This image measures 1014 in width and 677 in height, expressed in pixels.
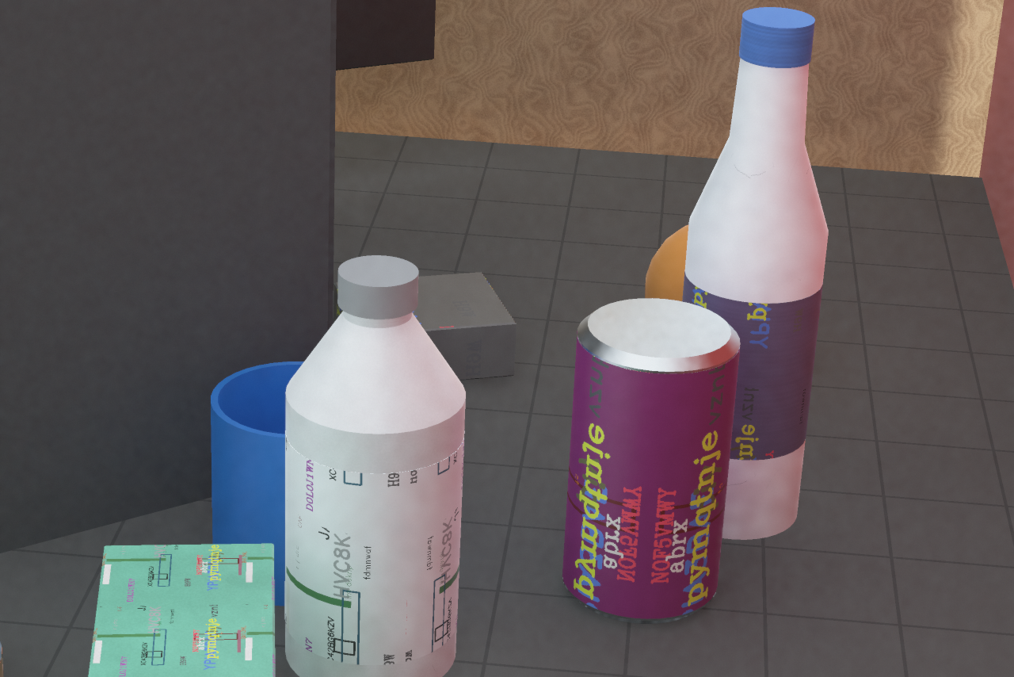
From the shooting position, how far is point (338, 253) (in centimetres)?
127.4

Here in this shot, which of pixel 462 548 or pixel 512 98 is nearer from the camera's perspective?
pixel 462 548

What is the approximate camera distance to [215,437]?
0.918 metres

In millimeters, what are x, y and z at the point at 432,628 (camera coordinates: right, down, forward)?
(-29, 113, 870)

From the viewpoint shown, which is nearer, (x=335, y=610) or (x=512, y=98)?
(x=335, y=610)

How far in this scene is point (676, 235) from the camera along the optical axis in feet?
3.751

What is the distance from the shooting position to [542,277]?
1.254m

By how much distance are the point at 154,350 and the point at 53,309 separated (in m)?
0.054

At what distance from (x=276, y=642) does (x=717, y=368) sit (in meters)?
0.209

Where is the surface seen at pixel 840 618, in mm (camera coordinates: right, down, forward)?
(140, 117, 939)

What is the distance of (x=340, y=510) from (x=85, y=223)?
17.8 centimetres

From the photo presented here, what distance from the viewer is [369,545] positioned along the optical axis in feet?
2.762

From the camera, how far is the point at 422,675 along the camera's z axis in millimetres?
876

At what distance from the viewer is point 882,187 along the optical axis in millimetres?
1408

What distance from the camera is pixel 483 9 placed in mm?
1460

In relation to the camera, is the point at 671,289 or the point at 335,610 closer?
the point at 335,610

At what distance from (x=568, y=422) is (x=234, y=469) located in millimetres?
230
